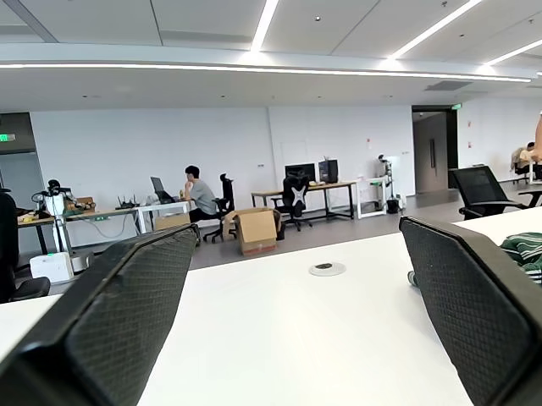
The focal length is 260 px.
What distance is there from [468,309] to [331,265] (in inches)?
18.39

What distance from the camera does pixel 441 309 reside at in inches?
2.95

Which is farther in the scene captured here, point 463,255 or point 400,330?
point 400,330

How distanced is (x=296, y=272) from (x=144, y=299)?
1.464 ft

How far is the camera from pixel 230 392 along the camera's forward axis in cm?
23.4

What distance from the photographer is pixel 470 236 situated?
6.7 centimetres

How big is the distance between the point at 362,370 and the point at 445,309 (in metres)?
0.210

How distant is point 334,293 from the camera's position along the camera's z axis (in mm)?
405

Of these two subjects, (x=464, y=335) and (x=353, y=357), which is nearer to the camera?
(x=464, y=335)

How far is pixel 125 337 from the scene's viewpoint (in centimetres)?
6.0

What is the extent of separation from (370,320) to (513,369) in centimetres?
29.6

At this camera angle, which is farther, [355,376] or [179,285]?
[355,376]

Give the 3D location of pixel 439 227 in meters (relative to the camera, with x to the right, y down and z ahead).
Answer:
(0.047, 0.003, 0.076)

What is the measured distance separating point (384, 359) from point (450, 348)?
21.6 cm

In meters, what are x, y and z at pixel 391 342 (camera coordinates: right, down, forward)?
(0.119, 0.134, 0.277)

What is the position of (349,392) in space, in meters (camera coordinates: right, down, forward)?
(0.059, 0.150, 0.221)

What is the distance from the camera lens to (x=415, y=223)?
0.294 ft

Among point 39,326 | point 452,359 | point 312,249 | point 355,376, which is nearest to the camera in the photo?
point 39,326

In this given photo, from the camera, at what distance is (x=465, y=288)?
0.064 metres

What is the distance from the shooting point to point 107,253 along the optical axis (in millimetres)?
65

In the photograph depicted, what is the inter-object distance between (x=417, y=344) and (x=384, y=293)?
122 millimetres

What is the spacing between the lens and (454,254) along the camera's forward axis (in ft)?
0.220

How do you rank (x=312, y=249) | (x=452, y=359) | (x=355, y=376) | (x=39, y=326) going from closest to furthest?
(x=39, y=326)
(x=452, y=359)
(x=355, y=376)
(x=312, y=249)
